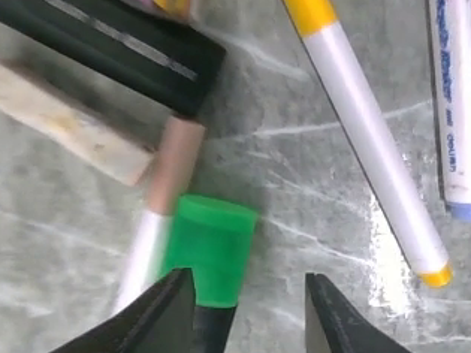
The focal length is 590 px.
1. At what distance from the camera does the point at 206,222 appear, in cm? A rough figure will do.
18 cm
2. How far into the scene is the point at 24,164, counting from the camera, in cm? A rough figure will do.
20 cm
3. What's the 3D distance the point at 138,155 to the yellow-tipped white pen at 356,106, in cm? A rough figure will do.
7 cm
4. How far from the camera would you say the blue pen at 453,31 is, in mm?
177 mm
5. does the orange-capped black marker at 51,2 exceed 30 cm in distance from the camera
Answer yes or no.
no
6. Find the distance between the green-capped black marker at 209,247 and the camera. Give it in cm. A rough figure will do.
18 cm
